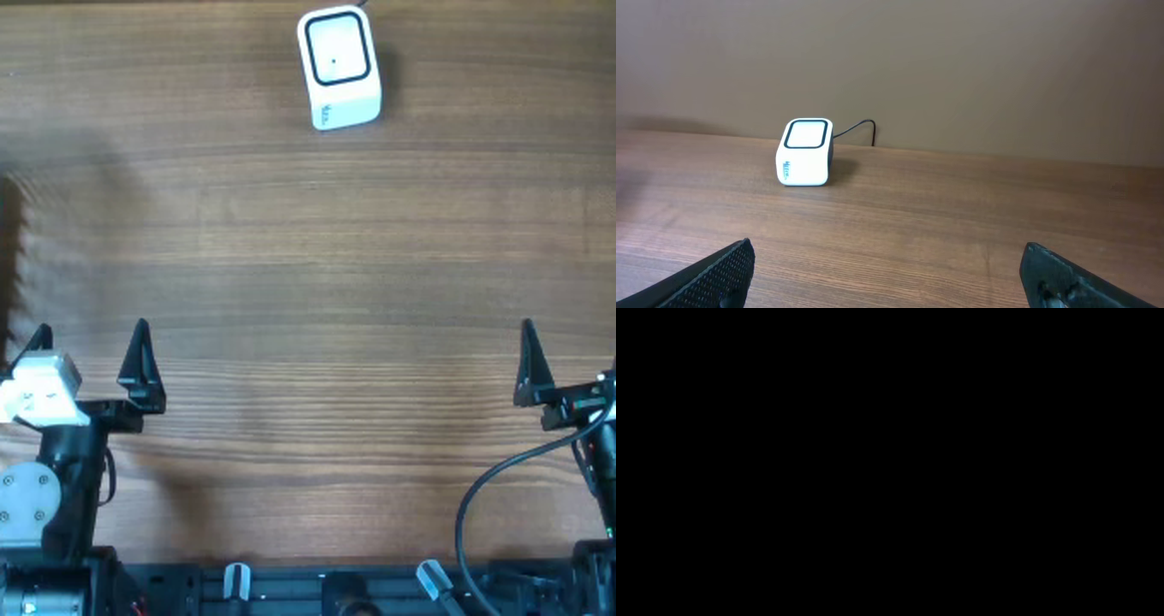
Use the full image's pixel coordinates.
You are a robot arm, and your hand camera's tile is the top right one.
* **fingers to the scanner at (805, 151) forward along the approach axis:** 36.2 cm.
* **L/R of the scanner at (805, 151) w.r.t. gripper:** Left.
